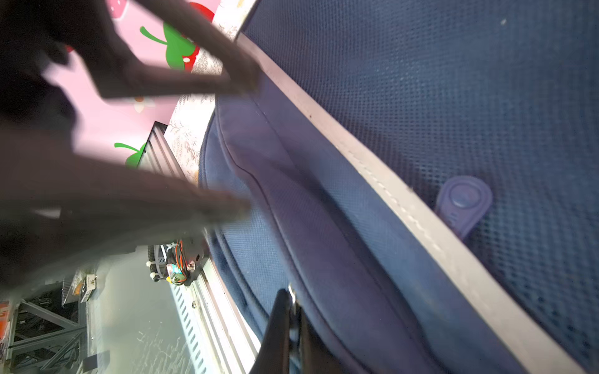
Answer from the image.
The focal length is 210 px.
(1) For this photo, is the bag at [421, 80] or point [210, 308] closer to the camera?
Solution: The bag at [421, 80] and point [210, 308] differ in depth, and the closer of them is the bag at [421, 80].
(2) distance camera point [413, 68]
Measure in inches. No need to be exact.
Solution: The distance from the camera to point [413, 68] is 3 in.
(3) What's the camera depth reading for point [468, 17]? Measure in inches. No need to be exact.
Solution: Point [468, 17] is at a depth of 3 in.
